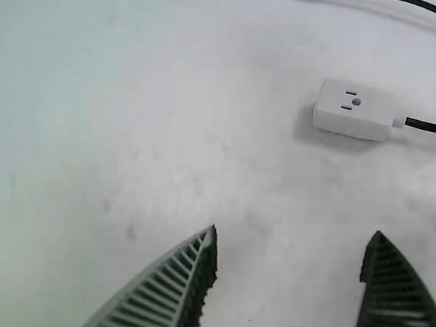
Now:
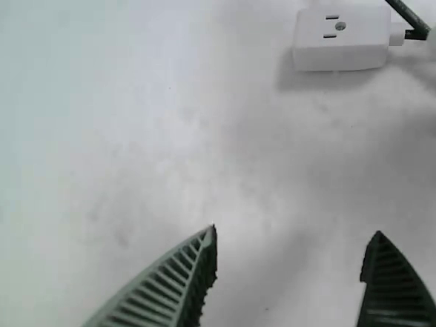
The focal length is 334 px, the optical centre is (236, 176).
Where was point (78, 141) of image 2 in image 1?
[106, 137]
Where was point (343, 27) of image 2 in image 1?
[358, 103]
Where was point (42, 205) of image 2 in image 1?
[60, 186]
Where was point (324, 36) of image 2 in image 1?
[341, 106]
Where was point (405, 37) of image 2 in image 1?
[405, 123]
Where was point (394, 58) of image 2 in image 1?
[392, 137]
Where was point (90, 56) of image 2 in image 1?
[131, 64]
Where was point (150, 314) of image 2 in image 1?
on the gripper
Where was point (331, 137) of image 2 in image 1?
[330, 188]
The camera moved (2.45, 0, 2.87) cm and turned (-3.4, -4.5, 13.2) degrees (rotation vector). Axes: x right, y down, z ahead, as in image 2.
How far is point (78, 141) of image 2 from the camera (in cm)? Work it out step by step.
Same point in image 1: (106, 137)
Lens distortion: small
Corrected for the turn = (106, 137) rotated by (3.4, 4.5, -13.2) degrees = (127, 145)
Shift in x = 127 - 78 = 49 px
Pixels from centre = 127 - 236 = -109 px
Depth = (focal length * move right - pixels from centre * move ahead) / shift = (334 * 2.45 - (-109) * 2.87) / 49 = (818.3 - (-312.83)) / 49 = 1131.13 / 49 = 23.1 cm
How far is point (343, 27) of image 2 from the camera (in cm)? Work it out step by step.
Same point in image 1: (358, 103)
Lens distortion: small
Corrected for the turn = (358, 103) rotated by (3.4, 4.5, -13.2) degrees = (367, 49)
Shift in x = 367 - 343 = 24 px
Pixels from centre = 367 - 236 = 131 px
Depth = (focal length * move right - pixels from centre * move ahead) / shift = (334 * 2.45 - 131 * 2.87) / 24 = (818.3 - 375.97) / 24 = 442.33 / 24 = 18.4 cm
